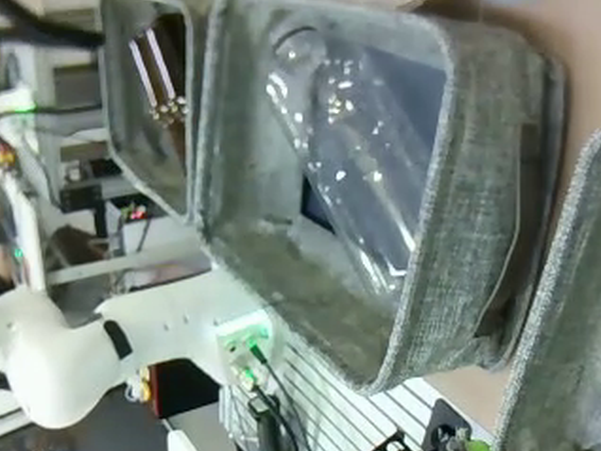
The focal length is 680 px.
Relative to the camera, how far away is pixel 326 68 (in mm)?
562

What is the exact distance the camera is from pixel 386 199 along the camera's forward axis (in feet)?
1.740

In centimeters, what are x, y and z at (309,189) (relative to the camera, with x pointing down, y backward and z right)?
(-3.3, -62.4, 0.8)

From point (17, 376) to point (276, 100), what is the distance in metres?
0.530

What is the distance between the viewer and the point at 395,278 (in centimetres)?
52.6

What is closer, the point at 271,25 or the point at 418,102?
the point at 418,102

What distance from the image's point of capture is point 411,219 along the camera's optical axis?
511 millimetres

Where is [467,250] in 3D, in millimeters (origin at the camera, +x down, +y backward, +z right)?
(12, -370, 91)

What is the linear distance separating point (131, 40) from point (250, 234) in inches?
14.49

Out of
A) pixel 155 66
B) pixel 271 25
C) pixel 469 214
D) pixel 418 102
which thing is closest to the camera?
pixel 469 214

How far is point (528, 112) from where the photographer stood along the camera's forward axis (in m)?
0.368

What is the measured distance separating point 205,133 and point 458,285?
291 mm

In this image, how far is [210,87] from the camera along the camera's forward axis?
1.880ft

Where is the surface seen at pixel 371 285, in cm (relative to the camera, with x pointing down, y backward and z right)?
(4.6, -53.2, 5.5)

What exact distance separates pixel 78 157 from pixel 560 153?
7.136ft

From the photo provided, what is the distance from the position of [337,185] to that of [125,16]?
424 millimetres

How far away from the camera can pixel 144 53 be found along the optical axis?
2.611 feet

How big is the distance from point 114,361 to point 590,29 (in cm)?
78.2

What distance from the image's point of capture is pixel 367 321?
1.630ft

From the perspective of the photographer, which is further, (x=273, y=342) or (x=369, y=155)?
(x=273, y=342)

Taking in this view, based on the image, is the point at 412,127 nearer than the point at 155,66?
Yes

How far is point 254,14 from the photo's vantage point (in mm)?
556

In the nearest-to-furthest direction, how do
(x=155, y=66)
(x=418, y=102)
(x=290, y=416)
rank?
(x=418, y=102) → (x=155, y=66) → (x=290, y=416)
